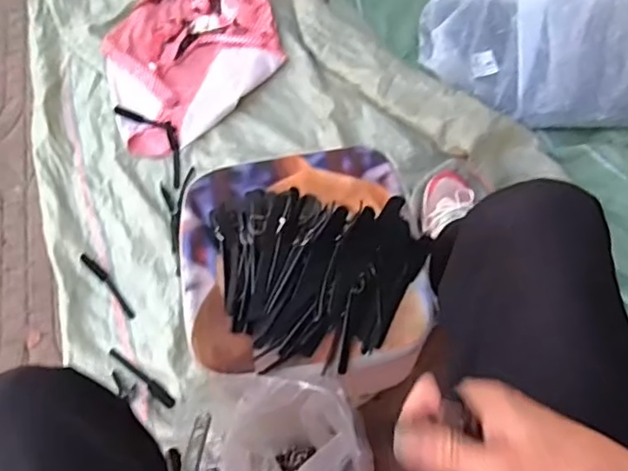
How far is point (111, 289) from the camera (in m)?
0.895
